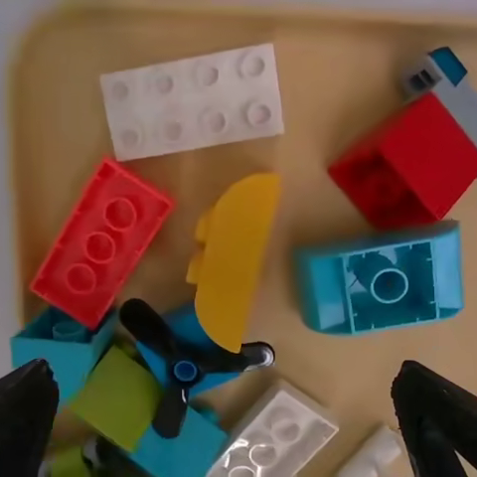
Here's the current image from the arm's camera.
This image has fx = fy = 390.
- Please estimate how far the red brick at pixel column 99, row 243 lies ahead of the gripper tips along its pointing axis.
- About 73 millimetres.
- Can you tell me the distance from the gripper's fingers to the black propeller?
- About 62 millimetres.
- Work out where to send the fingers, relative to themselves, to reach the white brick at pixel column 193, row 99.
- Left by 11 millimetres; up by 57 millimetres; forward by 85 millimetres.
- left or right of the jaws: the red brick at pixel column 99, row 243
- Left.
